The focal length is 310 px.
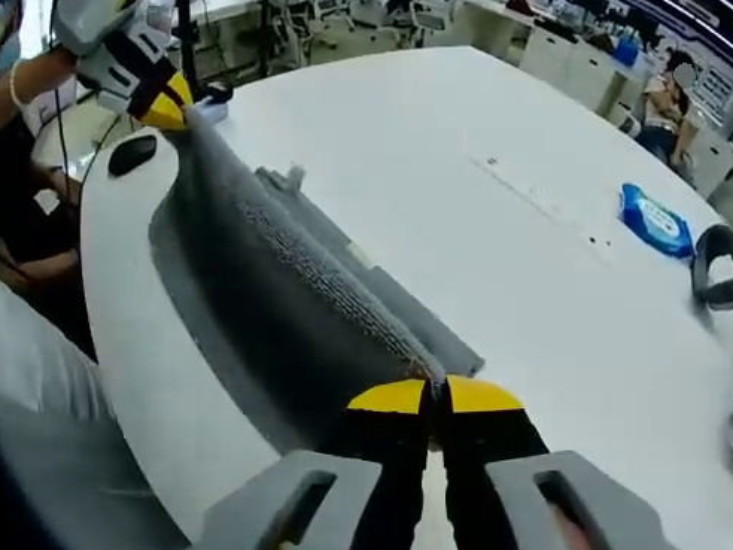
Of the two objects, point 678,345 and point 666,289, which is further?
point 666,289

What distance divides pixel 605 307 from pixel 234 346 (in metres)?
0.402

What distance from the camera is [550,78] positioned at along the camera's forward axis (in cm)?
187.9

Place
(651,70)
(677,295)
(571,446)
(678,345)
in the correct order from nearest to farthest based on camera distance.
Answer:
(571,446) < (678,345) < (677,295) < (651,70)

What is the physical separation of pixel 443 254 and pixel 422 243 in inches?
1.02

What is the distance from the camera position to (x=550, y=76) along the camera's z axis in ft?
6.137

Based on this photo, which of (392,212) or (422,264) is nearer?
(422,264)

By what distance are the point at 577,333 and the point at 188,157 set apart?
1.402ft

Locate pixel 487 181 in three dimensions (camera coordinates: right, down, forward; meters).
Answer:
(0.172, -0.134, 0.414)

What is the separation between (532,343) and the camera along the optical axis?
280 mm

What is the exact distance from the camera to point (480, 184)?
40.9 centimetres

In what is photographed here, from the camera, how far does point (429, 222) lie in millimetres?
361

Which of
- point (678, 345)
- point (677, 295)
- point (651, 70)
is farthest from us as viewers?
point (651, 70)

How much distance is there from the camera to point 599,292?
0.316 metres

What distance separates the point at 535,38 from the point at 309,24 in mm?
1834

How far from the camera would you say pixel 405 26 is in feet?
8.366

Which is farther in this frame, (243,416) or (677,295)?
(677,295)

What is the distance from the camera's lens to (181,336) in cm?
26.5

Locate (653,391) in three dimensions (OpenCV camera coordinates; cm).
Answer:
(32.3, 15.5, 23.8)

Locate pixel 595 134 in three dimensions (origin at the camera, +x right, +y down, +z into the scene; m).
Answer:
(0.552, -0.338, 0.567)

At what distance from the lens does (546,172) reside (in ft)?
1.456

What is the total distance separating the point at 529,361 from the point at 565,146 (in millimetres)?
482

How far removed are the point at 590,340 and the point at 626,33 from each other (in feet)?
19.842
